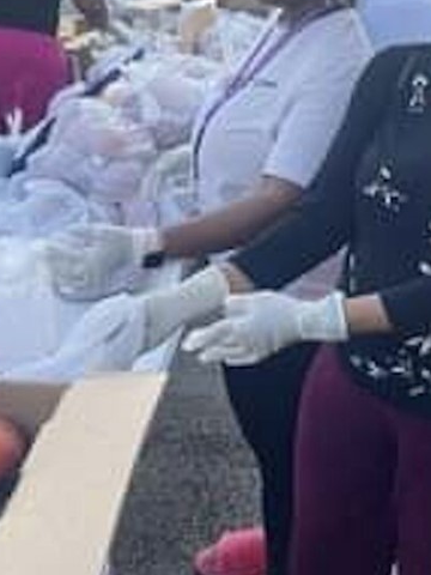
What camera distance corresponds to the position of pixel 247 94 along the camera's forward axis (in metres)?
1.83

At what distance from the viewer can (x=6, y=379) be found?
1.82 m

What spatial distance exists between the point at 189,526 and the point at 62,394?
1069 millimetres

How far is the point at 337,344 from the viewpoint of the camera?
1550mm

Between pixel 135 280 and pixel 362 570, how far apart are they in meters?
0.75

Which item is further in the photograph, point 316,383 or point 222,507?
point 222,507

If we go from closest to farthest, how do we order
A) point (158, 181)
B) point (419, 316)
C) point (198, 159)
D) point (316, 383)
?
point (419, 316) → point (316, 383) → point (198, 159) → point (158, 181)

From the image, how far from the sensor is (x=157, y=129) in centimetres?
276

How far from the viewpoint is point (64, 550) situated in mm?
1323

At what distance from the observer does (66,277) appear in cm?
202

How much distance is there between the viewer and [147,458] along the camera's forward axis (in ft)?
9.92

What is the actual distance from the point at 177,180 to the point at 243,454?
2.68 ft

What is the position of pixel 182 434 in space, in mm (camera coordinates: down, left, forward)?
(402, 89, 3128)

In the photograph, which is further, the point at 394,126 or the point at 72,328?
the point at 72,328

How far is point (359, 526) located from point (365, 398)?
0.71 ft

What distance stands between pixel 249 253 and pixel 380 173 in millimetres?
290

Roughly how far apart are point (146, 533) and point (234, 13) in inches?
132

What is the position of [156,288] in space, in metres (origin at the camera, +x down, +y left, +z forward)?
(0.00, 0.11, 2.16)

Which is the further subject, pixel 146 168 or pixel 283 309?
pixel 146 168

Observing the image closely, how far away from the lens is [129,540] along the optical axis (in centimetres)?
266

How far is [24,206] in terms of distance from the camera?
255 centimetres

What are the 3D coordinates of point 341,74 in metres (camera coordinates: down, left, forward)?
(-0.33, -0.20, 1.72)

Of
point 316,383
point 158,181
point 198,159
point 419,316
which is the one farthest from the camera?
point 158,181
